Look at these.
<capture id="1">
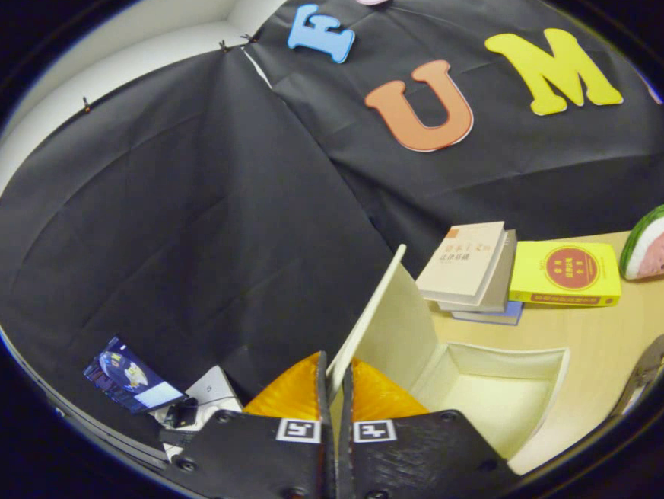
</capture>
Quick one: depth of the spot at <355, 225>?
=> 98.0cm.
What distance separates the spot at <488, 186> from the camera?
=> 62.6cm.
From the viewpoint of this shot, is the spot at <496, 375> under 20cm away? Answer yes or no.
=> No.
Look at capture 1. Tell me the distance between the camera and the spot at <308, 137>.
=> 91.1cm.
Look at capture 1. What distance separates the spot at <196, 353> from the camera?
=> 76.3cm.
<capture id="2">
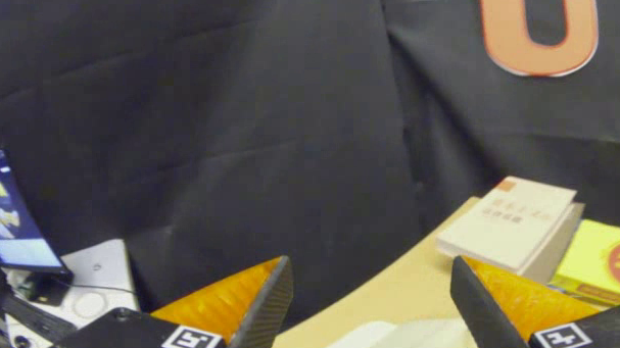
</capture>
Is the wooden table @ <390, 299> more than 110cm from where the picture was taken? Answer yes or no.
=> No.
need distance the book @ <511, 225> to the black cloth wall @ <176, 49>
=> 84.2cm.
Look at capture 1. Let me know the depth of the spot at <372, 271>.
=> 100.9cm.
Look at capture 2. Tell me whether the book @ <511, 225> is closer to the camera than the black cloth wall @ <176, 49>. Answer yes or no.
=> Yes.
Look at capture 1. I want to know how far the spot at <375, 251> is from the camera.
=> 101.4cm.
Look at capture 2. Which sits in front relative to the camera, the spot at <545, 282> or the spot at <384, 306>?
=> The spot at <545, 282>.
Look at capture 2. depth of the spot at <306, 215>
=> 94.5cm.
